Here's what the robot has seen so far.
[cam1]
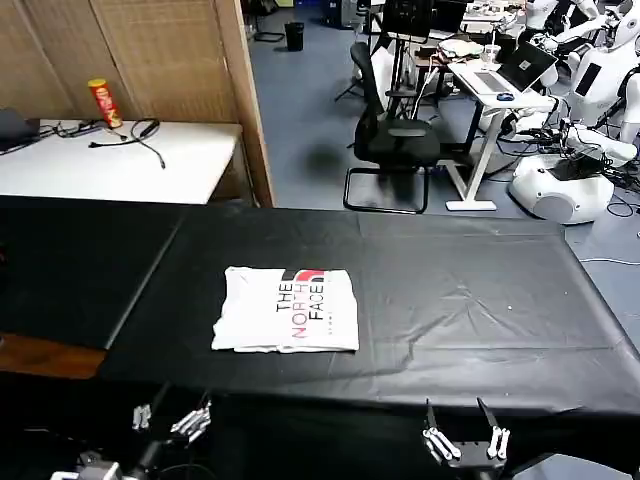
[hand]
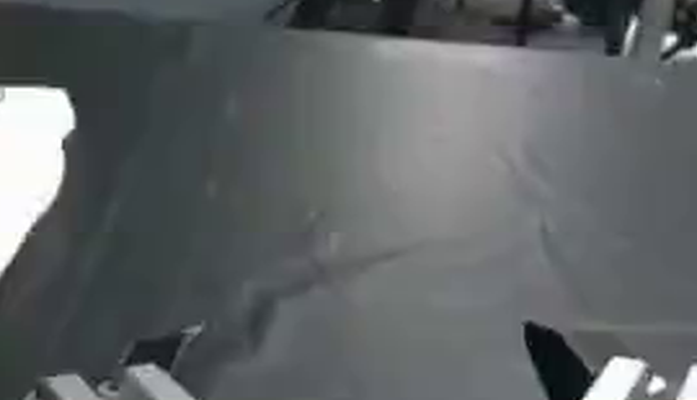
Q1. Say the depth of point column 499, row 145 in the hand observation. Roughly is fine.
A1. 60 cm

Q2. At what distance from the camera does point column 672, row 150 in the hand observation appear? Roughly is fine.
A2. 62 cm

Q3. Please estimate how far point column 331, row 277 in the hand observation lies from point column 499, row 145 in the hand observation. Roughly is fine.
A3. 22 cm

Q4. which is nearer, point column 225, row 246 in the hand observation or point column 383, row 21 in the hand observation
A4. point column 225, row 246 in the hand observation

